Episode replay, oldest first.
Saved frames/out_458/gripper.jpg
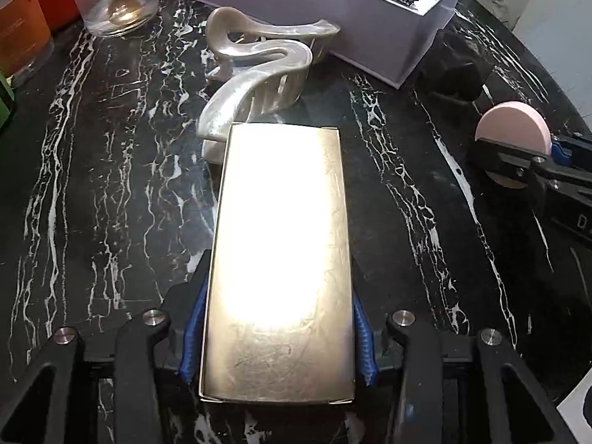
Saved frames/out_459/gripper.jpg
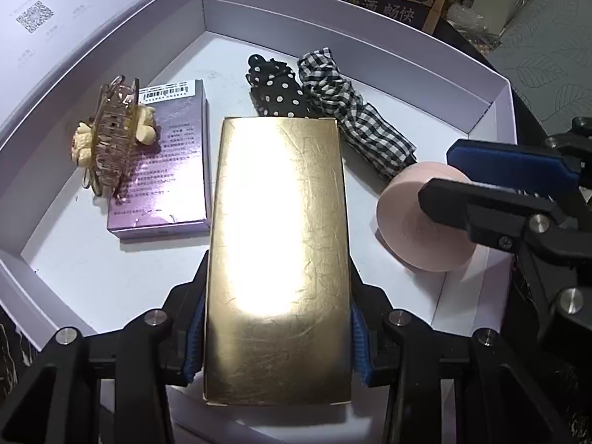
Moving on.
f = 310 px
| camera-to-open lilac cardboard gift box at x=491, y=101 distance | 15 cm. |
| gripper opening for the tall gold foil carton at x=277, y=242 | 4 cm. |
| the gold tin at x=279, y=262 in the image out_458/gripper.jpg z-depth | 9 cm. |
